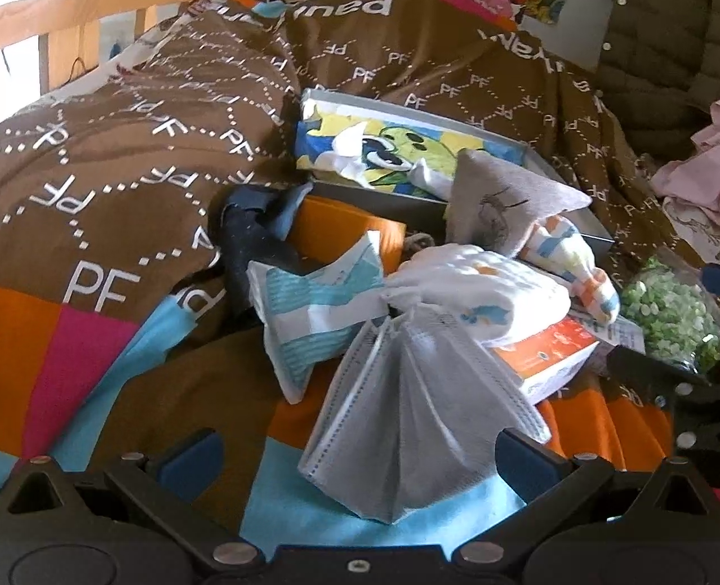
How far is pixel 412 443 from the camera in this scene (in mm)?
165

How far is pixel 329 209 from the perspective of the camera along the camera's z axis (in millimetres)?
285

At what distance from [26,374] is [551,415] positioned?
1.026 feet

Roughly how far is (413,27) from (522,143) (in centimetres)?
28.7

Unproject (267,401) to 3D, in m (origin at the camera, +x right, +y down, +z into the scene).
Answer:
(-0.045, 0.053, 0.197)

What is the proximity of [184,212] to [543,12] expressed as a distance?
4.105ft

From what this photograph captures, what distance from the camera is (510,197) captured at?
9.90 inches

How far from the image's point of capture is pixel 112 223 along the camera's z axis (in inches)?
7.86

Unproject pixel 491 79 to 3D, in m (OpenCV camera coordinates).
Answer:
(0.230, -0.383, 0.655)

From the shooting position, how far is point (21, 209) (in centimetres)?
17.2

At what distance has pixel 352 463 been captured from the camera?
163 millimetres

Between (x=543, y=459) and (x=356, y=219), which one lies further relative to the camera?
(x=356, y=219)

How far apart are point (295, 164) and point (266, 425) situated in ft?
0.836

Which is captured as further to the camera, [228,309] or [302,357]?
[228,309]

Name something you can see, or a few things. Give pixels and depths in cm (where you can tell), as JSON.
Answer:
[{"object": "olive quilted jacket", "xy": [693, 38]}, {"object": "grey fabric pouch", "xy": [507, 201], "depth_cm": 25.4}, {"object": "grey tray", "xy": [538, 162], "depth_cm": 57.8}, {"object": "blue-and-white packet", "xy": [310, 308], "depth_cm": 20.3}, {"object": "grey pleated face mask", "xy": [411, 404], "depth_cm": 17.5}, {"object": "white quilted cloth", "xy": [484, 291], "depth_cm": 21.5}]

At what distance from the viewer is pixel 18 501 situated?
5.8 cm

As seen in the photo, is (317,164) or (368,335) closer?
(368,335)

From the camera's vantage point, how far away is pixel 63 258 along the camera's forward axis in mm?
172
